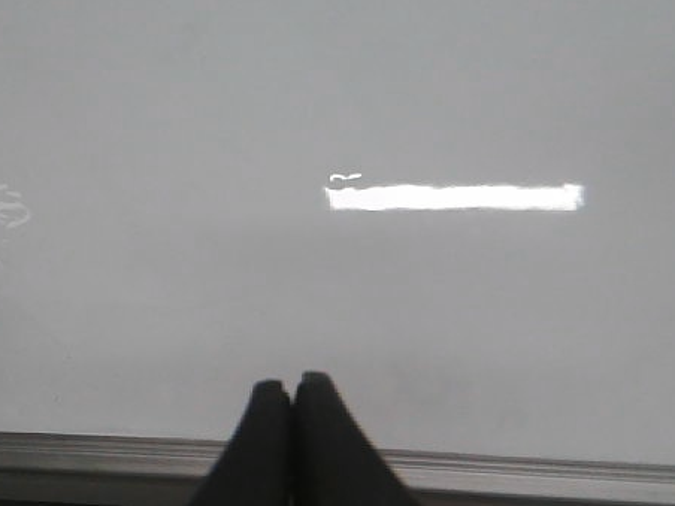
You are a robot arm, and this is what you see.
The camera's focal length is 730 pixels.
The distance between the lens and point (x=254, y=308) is 0.354 m.
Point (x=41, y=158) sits 0.359 m from the camera.
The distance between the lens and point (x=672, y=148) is 0.332 m.
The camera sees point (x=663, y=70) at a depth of 0.330 m.
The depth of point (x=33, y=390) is 0.366 m.
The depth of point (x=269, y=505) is 0.079 m.
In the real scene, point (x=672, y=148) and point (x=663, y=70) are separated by 0.034 m, point to point.
